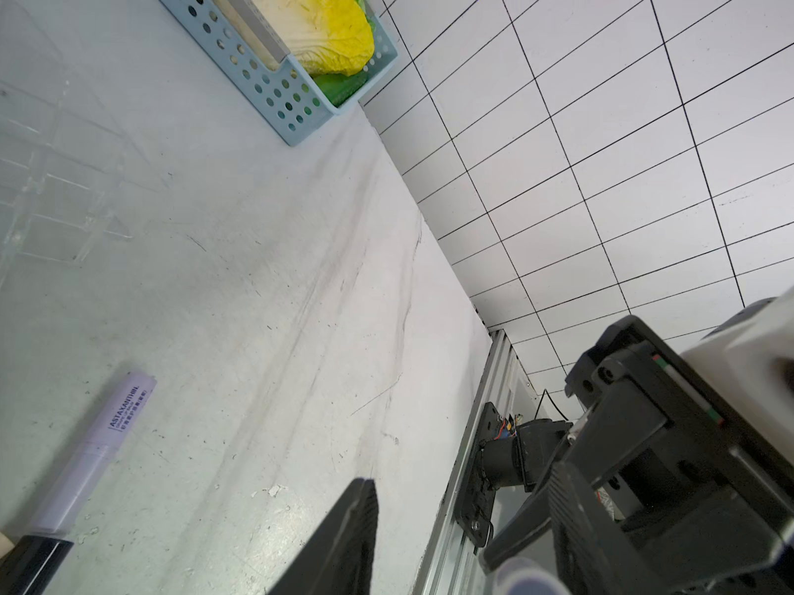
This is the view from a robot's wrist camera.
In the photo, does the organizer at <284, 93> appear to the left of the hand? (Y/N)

Y

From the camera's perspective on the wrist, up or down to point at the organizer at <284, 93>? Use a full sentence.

As shown by the wrist cam, the gripper reaches the organizer at <284, 93> in aim by moving up.

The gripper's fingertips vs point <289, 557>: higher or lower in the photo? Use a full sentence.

In the photo, the gripper's fingertips appear higher than point <289, 557>.

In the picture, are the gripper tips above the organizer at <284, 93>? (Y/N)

N.

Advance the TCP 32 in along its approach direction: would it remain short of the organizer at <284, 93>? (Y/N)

N

